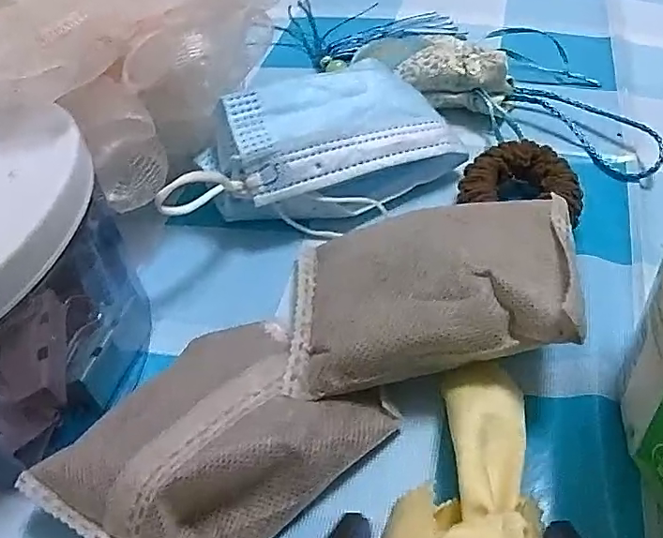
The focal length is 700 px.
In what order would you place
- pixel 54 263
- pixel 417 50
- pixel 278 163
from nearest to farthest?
pixel 54 263 → pixel 278 163 → pixel 417 50

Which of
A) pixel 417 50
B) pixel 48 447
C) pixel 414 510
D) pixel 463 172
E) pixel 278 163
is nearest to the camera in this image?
pixel 414 510

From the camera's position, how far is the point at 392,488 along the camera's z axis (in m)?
0.175

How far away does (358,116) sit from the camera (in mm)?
241

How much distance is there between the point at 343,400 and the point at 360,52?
18.4 cm

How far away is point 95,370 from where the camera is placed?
19.6 centimetres

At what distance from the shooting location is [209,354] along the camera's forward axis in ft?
0.640

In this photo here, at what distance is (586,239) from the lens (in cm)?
23.1

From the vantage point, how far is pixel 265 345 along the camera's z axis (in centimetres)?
20.0

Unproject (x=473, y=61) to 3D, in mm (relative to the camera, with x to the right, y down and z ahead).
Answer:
(55, -87, 277)

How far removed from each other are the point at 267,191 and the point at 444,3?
20.3 cm

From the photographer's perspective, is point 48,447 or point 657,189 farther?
point 657,189

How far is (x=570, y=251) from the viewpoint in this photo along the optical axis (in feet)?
0.624

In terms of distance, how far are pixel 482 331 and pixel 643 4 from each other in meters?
0.295

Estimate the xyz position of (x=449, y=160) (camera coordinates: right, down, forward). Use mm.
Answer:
(42, -40, 251)

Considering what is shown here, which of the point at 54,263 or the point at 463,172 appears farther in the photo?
the point at 463,172

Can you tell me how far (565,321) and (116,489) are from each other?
12.0 centimetres

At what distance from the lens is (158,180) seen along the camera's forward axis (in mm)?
235

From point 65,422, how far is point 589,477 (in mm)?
150

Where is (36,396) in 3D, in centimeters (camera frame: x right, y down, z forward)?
(-8.3, 3.2, 18.0)

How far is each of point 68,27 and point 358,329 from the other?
0.393 feet

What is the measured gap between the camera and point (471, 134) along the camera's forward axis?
27.8cm

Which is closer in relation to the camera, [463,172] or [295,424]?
[295,424]
